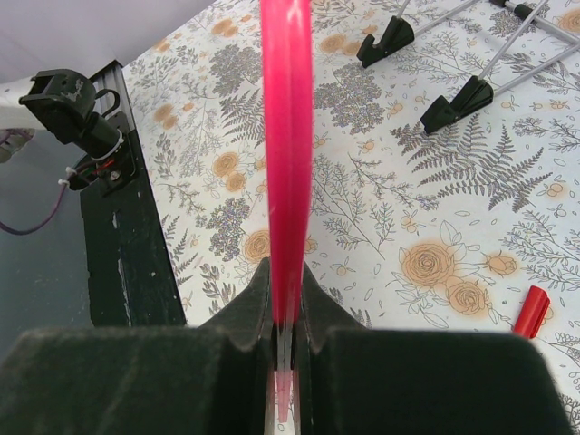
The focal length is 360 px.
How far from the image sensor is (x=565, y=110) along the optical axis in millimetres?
326

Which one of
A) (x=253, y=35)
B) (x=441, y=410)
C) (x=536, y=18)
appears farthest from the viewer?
(x=253, y=35)

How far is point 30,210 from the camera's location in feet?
2.049

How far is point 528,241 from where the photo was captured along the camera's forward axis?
0.285 meters

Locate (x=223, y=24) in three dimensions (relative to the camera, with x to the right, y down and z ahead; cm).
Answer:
(-13.0, -38.3, 68.4)

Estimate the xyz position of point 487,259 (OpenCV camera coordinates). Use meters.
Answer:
(0.162, 0.031, 0.290)

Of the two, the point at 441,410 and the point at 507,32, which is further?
the point at 507,32

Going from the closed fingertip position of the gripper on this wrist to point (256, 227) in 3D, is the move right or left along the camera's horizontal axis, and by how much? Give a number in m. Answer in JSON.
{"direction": "left", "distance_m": 0.037}

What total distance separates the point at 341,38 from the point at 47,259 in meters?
0.547

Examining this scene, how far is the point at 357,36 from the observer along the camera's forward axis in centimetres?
50.1

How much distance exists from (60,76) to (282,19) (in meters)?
0.576

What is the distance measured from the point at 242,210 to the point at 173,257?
0.333 feet

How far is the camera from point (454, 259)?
301mm

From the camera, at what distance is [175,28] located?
78.9 centimetres

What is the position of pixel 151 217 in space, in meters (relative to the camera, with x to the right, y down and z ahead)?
(-0.188, -0.005, 0.483)

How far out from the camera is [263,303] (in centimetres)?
9.6

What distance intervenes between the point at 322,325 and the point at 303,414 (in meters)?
0.022

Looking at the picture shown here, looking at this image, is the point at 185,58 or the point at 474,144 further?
the point at 185,58

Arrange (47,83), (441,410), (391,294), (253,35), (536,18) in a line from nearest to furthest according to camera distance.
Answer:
1. (441,410)
2. (391,294)
3. (536,18)
4. (47,83)
5. (253,35)

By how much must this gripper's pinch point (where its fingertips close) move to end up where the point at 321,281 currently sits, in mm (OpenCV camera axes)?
(31, 38, 190)

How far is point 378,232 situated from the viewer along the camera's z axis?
1.119 ft

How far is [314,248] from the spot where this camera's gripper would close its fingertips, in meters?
0.212

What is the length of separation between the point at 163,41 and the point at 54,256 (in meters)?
0.499

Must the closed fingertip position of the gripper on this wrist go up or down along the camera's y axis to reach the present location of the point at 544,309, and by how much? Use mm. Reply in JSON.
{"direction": "down", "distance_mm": 44}

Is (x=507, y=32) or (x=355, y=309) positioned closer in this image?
(x=355, y=309)

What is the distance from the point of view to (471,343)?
34 mm

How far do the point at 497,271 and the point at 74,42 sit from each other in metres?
0.862
